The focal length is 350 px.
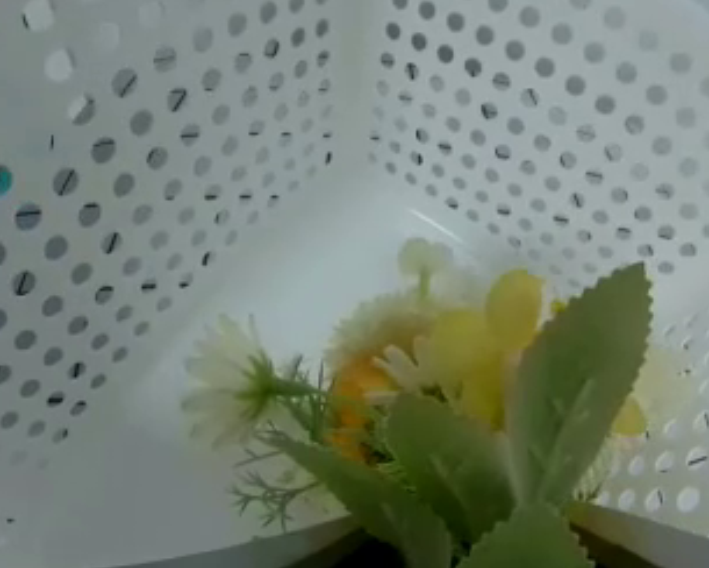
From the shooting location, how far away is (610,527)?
55 millimetres

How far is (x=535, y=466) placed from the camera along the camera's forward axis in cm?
6.6

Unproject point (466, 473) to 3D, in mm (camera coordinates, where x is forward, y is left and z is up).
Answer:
(74, -25, -46)

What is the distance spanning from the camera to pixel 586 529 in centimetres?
5.7

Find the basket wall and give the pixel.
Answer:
(175, 82)

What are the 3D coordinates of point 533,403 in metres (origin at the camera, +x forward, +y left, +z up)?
(0.070, -0.040, -0.028)

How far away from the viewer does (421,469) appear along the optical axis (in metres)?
0.078

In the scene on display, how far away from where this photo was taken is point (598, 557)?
0.047 metres

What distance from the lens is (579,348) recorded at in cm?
6.9

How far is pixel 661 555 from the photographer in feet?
0.134

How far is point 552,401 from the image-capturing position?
0.223ft
